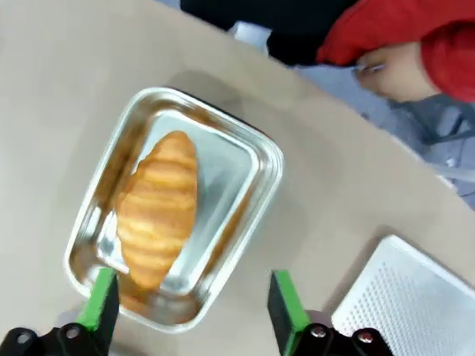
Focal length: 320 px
> If the robot turned its wrist camera as little as possible so that the bread near [155, 204] just slipped out of view, would it turn left or right?
right
> Of the two sideways gaps around the bread near [155, 204], is the gap to the left border the larger one?
no
